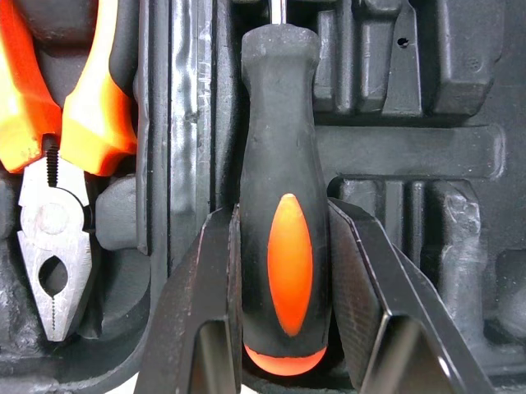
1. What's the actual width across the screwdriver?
Around 2.2 centimetres.
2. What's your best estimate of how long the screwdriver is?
Around 9.1 centimetres.
